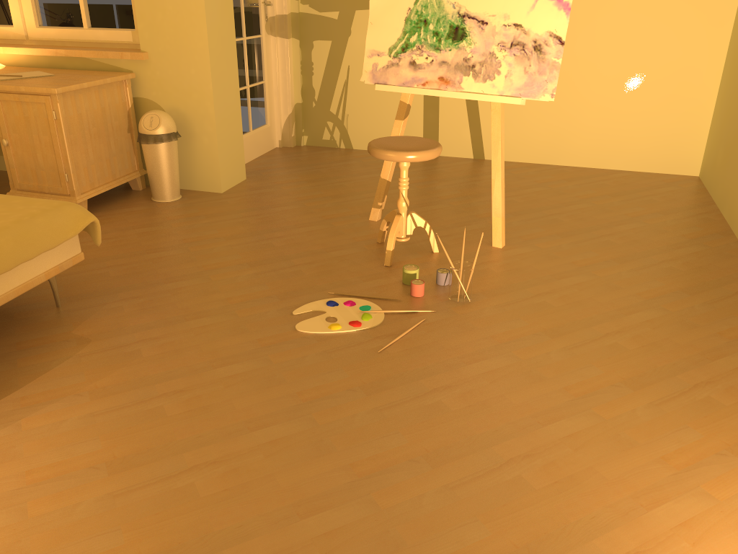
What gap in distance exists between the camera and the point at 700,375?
222 centimetres

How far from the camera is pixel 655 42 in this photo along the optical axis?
168 inches

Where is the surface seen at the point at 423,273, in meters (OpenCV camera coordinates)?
(0.25, -0.02, 2.97)

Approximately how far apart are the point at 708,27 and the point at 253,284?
3.44 metres

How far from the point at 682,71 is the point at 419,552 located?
3975 millimetres

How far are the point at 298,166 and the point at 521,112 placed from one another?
168cm

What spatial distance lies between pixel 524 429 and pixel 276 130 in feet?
12.5

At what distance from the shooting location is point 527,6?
116 inches

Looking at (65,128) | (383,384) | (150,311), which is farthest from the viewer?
(65,128)

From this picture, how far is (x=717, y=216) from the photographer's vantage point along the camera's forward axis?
3.74 meters

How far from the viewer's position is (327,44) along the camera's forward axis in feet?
16.1

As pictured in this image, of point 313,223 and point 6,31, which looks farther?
point 6,31

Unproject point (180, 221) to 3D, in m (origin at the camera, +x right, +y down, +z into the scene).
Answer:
(-1.06, -0.31, 3.60)

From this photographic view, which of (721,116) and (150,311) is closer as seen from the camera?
(150,311)

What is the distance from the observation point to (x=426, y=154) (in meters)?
2.84

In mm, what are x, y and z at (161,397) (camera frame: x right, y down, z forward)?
(-675, 390, 2075)

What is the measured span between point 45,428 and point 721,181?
12.6ft

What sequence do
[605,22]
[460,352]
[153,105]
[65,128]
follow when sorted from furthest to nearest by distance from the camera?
1. [605,22]
2. [153,105]
3. [65,128]
4. [460,352]

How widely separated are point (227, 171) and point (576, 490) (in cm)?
308

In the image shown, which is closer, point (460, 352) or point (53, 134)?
point (460, 352)

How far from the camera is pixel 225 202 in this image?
3915 millimetres

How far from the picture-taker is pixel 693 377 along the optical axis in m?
2.20

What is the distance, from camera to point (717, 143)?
4122 mm
